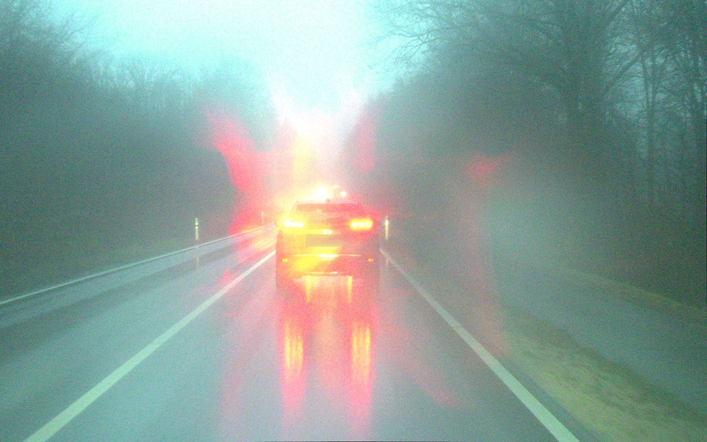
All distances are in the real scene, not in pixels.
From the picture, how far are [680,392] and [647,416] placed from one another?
1.68m

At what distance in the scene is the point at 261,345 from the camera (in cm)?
1997

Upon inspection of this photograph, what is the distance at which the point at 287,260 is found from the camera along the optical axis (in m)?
20.0

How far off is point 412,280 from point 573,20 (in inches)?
1020

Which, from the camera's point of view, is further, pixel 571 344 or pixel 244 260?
pixel 244 260

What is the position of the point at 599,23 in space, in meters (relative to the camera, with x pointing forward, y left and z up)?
(42.66, -8.39, 6.48)

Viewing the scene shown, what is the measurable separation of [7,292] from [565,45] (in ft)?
89.9

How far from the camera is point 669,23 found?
26.5 m

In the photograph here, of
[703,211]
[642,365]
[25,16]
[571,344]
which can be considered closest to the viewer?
[642,365]

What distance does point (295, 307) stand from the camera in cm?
2007

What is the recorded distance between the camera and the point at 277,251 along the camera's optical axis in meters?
20.0

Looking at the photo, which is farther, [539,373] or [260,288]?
[260,288]

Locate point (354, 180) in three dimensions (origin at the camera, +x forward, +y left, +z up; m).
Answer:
(20.00, -0.05, 0.56)

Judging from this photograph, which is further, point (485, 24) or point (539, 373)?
point (485, 24)

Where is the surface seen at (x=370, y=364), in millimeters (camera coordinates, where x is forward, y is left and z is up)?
(20073, -311, -2338)

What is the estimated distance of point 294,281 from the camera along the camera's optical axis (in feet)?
65.8

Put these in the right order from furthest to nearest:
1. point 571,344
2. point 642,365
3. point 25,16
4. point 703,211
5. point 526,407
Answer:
point 25,16 > point 703,211 > point 571,344 > point 642,365 > point 526,407

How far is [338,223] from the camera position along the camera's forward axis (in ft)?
65.5

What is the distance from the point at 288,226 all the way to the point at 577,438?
40.7 ft

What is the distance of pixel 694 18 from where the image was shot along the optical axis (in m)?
26.4

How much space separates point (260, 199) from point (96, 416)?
10.9 meters

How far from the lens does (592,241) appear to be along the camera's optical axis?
4383cm

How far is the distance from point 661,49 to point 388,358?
35.1ft
